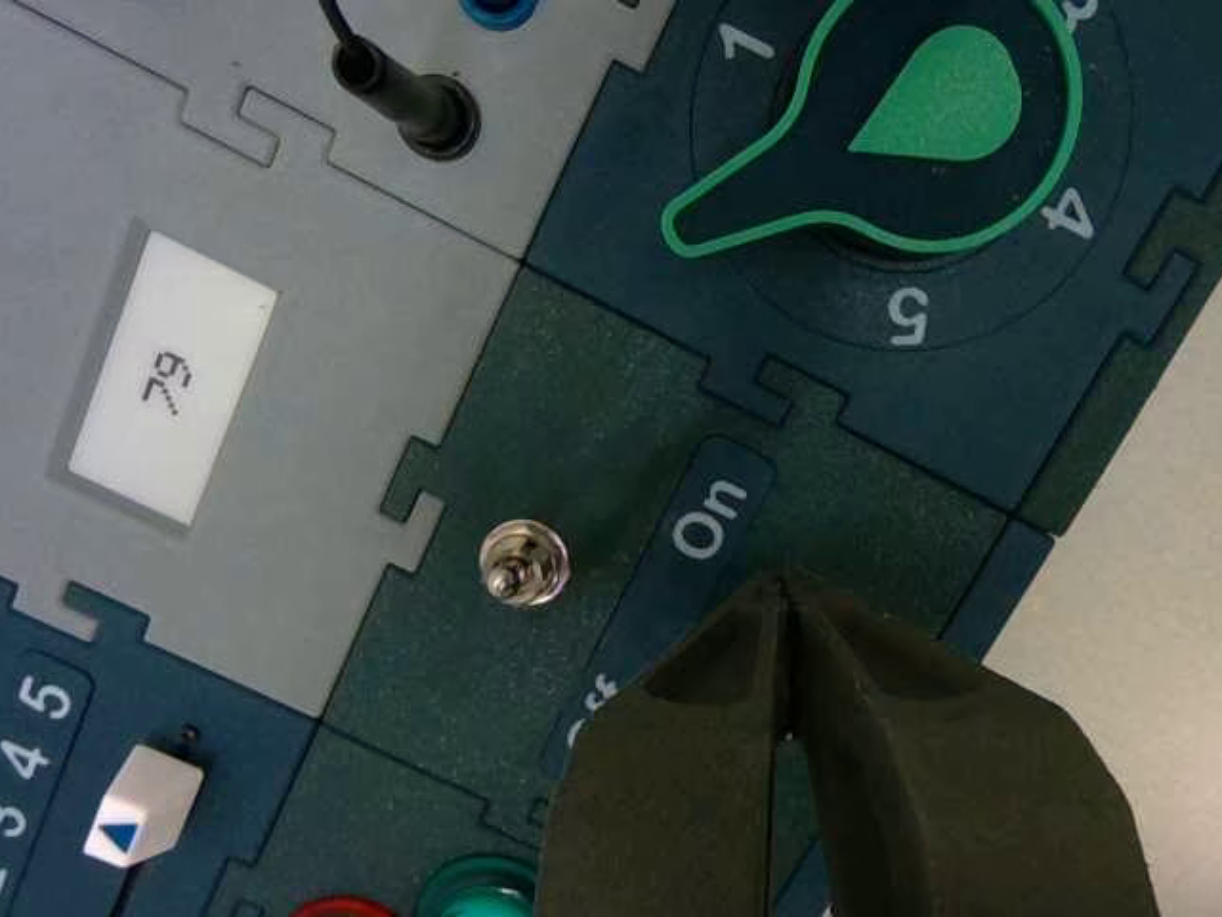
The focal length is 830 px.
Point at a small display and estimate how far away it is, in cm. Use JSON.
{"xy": [172, 379], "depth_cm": 15.2}
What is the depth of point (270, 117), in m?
0.14
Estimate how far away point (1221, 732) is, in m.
0.26
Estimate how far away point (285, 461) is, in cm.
15.4
